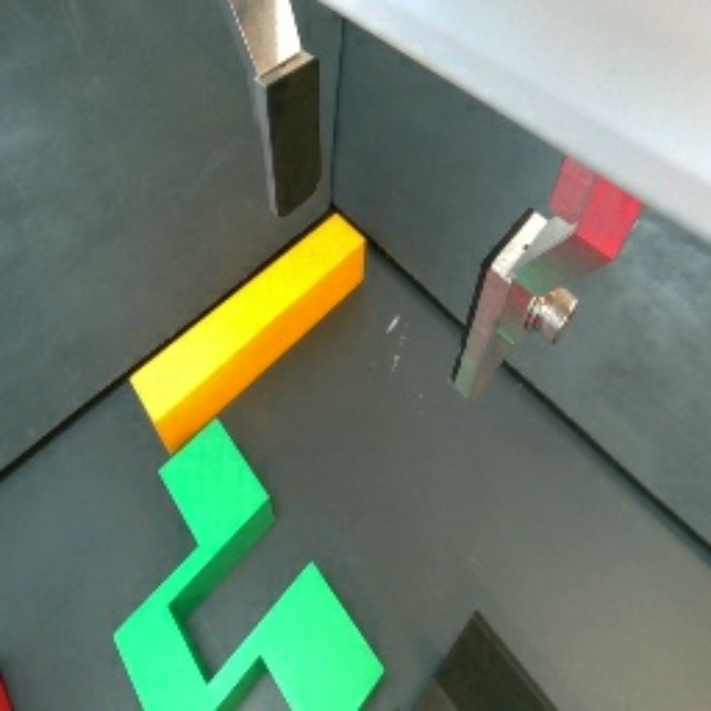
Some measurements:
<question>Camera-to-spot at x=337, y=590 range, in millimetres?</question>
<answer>276 millimetres</answer>
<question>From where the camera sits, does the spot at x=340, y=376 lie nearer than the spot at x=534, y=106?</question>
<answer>nope</answer>
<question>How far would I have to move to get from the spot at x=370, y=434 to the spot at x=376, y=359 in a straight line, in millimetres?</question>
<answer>54 millimetres</answer>
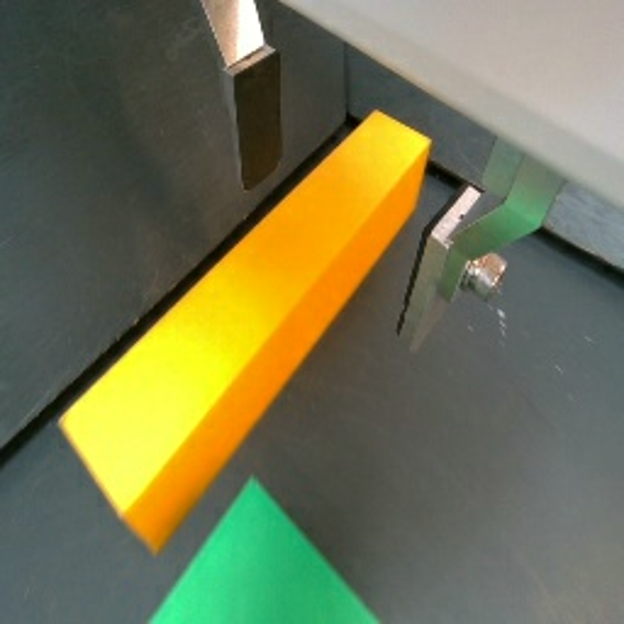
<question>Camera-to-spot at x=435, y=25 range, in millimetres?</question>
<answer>62 millimetres</answer>
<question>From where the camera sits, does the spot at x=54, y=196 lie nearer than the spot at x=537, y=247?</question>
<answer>yep</answer>
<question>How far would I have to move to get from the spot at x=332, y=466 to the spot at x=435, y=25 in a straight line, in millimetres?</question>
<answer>129 millimetres</answer>
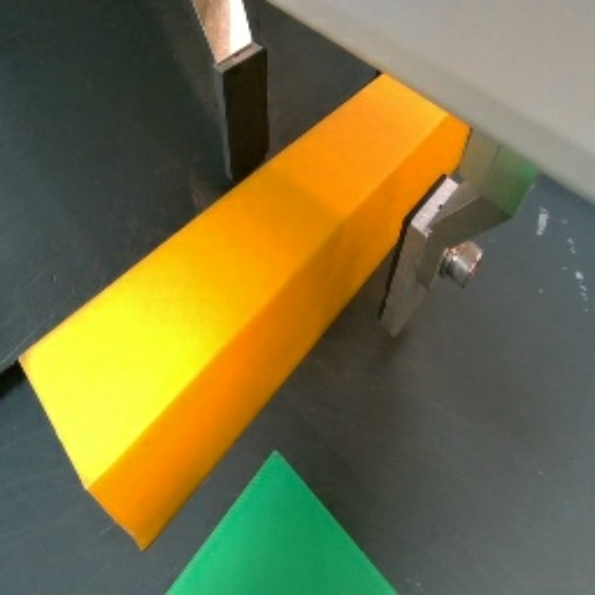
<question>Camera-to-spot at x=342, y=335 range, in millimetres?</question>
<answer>139 millimetres</answer>
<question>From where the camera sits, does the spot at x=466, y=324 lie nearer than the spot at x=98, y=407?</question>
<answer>nope</answer>
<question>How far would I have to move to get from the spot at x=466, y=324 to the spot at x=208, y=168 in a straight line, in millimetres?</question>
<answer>121 millimetres</answer>
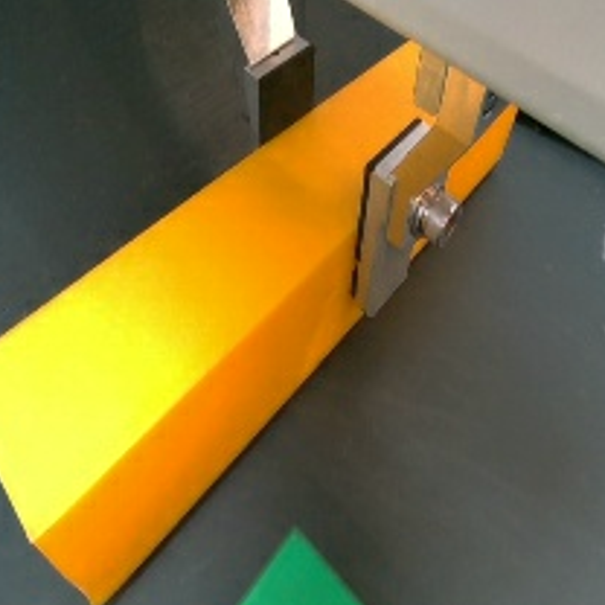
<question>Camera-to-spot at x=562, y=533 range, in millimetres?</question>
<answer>120 millimetres</answer>
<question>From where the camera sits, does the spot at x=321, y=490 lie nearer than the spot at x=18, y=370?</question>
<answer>nope</answer>
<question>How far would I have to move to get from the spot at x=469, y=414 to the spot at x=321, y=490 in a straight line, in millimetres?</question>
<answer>50 millimetres</answer>
